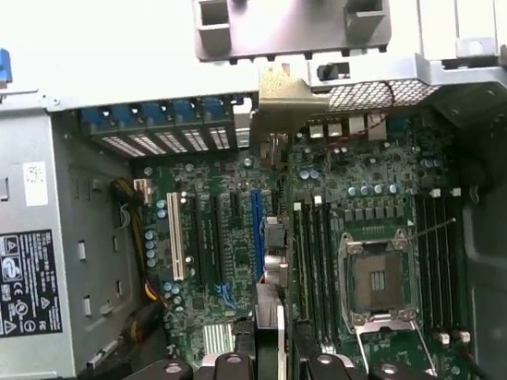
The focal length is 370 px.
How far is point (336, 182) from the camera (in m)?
0.36
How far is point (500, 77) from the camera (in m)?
0.23
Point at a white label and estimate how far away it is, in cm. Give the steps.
Position in the image: (35, 171)
Edges: (33, 163), (37, 205)
Size in pixels = √((37 − 33)² + (205 − 163)²) = 42 px
True size ≈ 2.6 cm
Depth = focal length × true size ÷ size in pixels = 370 × 2.6 ÷ 42 = 22.9 cm
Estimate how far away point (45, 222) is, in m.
0.22
